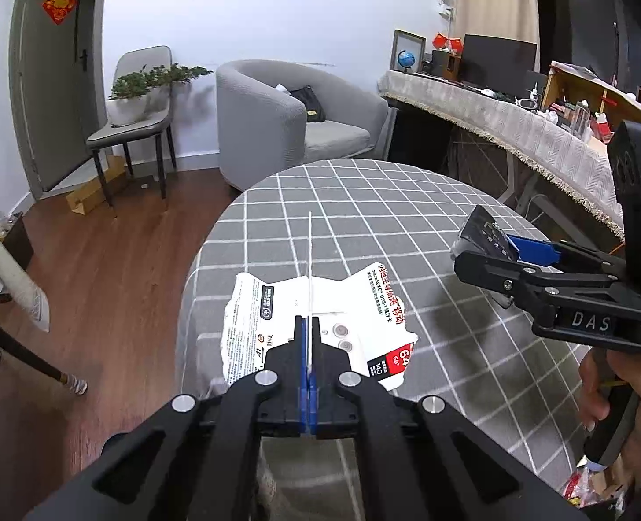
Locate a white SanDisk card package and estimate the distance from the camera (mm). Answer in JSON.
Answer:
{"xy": [366, 316], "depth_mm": 141}

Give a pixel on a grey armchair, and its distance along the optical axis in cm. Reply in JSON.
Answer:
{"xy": [274, 118], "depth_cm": 77.7}

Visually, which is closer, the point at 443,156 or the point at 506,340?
the point at 506,340

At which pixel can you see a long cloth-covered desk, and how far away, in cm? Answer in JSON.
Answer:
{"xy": [507, 118], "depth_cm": 71.8}

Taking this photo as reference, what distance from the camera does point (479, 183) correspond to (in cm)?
135.4

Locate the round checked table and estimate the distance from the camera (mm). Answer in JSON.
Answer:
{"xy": [353, 211], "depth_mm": 292}

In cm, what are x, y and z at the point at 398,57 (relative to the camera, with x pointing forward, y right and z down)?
(128.3, 50.7, -125.8)

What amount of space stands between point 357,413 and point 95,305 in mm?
1008

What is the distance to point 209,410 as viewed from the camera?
0.222 feet

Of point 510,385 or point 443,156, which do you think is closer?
point 510,385

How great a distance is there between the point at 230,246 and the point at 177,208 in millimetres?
1134

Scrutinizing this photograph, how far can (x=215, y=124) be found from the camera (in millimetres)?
1351

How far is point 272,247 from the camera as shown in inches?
9.10

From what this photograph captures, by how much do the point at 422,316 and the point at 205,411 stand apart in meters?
0.167

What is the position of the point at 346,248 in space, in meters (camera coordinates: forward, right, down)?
(0.242, 0.023, -0.011)

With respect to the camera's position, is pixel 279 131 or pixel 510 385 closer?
pixel 510 385

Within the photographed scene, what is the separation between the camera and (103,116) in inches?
41.36

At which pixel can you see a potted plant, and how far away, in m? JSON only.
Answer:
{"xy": [133, 101], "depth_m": 0.836}

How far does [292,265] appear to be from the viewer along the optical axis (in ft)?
0.712

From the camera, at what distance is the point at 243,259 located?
216 millimetres

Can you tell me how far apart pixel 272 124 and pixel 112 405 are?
0.976 meters

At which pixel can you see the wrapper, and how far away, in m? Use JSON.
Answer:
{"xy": [485, 233], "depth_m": 0.153}

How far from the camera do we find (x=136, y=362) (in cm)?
59.3
